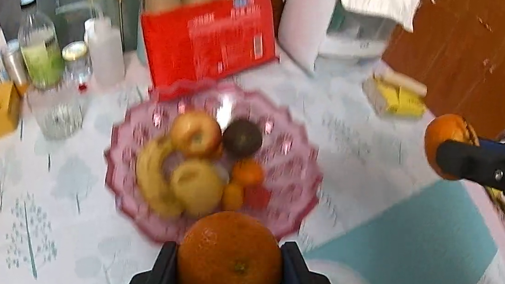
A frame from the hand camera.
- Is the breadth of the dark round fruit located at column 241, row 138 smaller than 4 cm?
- no
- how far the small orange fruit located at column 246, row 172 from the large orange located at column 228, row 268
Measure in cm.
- Somewhere around 28 cm.
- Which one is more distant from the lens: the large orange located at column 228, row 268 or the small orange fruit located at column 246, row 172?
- The small orange fruit, I'd say.
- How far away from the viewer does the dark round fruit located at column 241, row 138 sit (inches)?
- Looks like 14 in.
